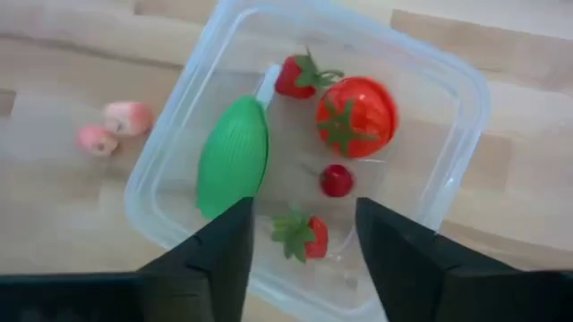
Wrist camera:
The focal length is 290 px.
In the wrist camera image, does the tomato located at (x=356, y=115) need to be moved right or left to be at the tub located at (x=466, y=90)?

Right.

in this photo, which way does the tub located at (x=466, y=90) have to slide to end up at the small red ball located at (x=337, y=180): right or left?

Left.

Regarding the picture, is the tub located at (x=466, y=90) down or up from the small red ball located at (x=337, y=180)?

Up.

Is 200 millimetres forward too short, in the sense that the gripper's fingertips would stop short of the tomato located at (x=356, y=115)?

No.

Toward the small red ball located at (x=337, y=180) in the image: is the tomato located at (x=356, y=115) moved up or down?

Down.

